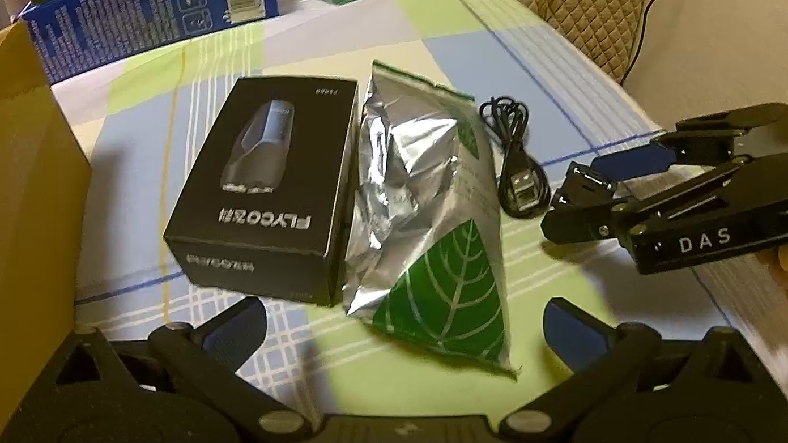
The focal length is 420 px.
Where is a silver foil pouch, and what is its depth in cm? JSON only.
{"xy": [424, 275], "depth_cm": 17.5}
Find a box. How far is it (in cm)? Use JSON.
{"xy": [258, 219], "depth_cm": 18.0}
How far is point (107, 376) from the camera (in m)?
0.061
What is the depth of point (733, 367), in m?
0.066
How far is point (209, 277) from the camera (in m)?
0.192
